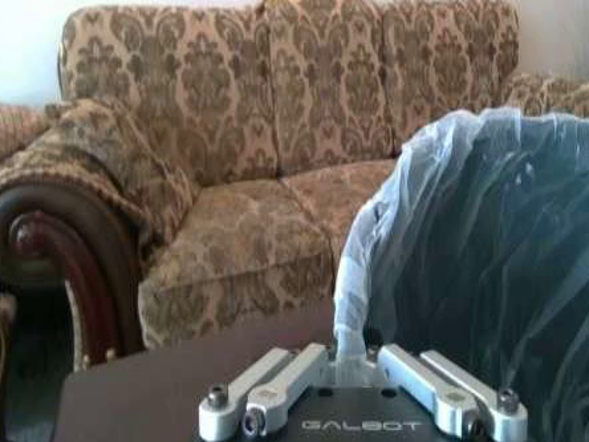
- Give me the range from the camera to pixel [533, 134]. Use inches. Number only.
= 9.9
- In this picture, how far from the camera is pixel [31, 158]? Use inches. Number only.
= 43.5
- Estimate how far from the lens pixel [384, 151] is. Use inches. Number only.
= 74.1
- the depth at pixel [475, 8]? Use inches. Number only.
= 77.2
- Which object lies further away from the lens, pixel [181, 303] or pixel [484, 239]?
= pixel [181, 303]
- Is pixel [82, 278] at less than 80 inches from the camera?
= Yes.
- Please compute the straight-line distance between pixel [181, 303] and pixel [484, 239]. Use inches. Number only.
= 38.1
